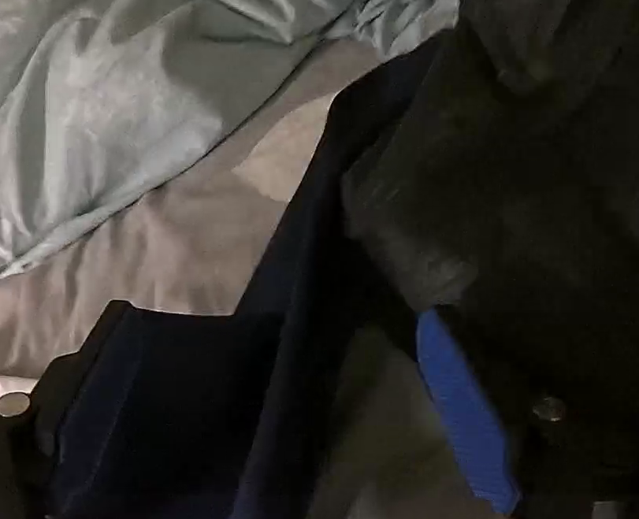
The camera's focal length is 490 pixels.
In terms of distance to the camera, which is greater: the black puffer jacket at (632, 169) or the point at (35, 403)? black puffer jacket at (632, 169)
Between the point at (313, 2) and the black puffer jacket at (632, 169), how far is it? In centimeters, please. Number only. 42.6
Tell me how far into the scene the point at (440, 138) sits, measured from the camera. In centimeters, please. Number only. 14.1
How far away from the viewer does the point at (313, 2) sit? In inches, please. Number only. 17.4
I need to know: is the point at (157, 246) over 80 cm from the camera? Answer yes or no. No.
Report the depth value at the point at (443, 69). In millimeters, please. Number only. 147
